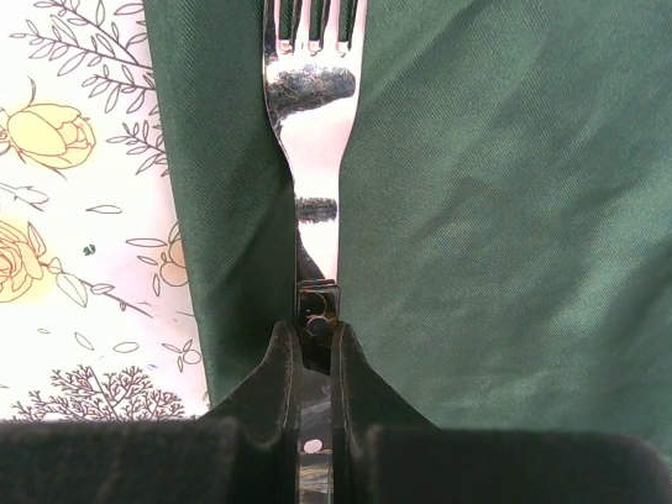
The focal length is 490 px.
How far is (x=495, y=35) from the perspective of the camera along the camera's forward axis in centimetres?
12.6

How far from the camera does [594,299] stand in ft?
0.57

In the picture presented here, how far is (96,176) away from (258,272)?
0.05m

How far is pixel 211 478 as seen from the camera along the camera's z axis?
0.106 ft

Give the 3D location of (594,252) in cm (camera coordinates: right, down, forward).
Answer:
(8.7, 0.0, 16.4)

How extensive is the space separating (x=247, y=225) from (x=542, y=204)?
91 millimetres

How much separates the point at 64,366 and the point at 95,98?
0.08 meters

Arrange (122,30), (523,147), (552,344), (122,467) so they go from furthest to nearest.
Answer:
(552,344)
(523,147)
(122,30)
(122,467)

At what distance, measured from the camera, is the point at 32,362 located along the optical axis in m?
0.14

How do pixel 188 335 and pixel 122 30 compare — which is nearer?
pixel 122 30

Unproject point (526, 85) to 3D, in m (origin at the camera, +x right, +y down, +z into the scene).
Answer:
(0.052, -0.045, 0.134)

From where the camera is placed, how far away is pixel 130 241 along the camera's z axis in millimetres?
132

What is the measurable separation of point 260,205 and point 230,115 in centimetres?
2.4

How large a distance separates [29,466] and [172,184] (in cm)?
10.0

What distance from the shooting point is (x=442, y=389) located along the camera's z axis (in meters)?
0.18

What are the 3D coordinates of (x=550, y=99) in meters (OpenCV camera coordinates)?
(0.059, -0.042, 0.137)

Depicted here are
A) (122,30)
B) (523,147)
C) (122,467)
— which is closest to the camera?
(122,467)

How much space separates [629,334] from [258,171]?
15.3 cm

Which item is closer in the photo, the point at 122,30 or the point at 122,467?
the point at 122,467

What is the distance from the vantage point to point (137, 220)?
13.0cm

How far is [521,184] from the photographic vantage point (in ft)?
0.48

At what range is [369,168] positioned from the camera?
135mm

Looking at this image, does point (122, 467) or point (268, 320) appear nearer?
point (122, 467)
